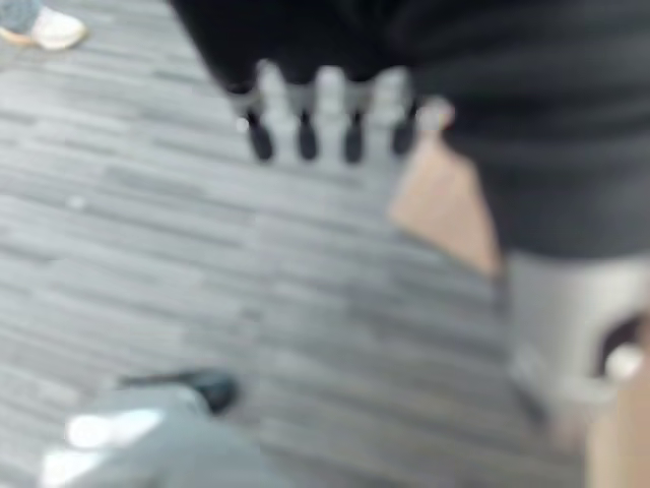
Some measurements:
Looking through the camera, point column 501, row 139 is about 0.071 metres away.
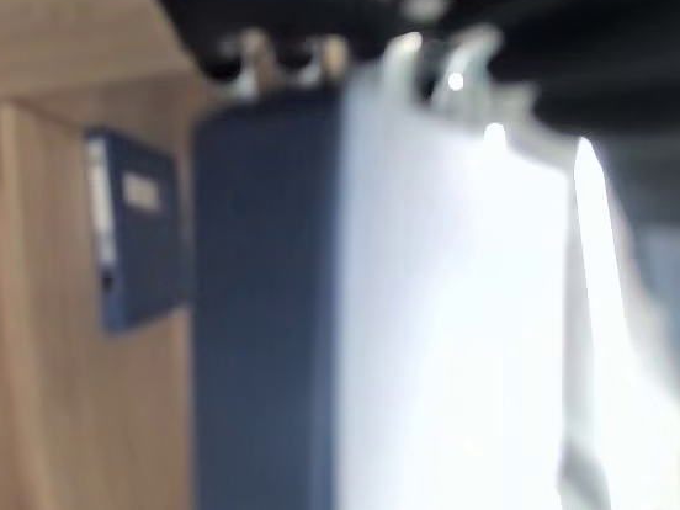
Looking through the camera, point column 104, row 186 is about 0.352 metres away.
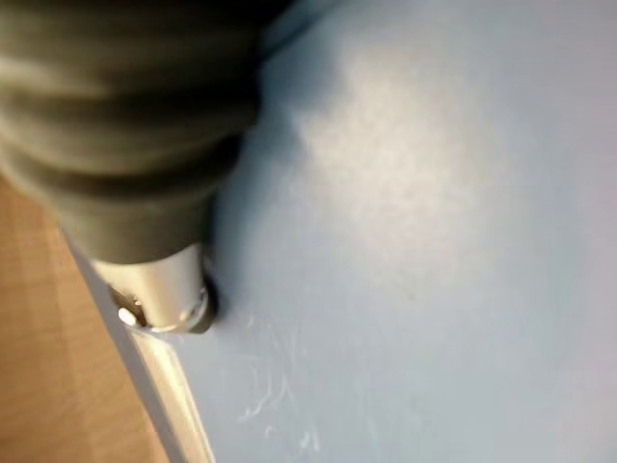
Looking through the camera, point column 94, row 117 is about 0.062 metres away.
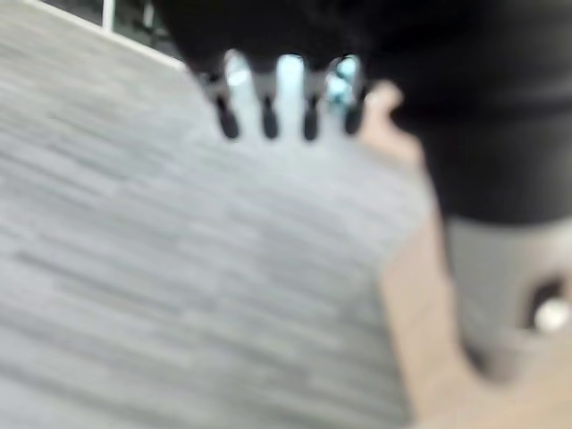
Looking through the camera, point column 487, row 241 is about 0.098 metres away.
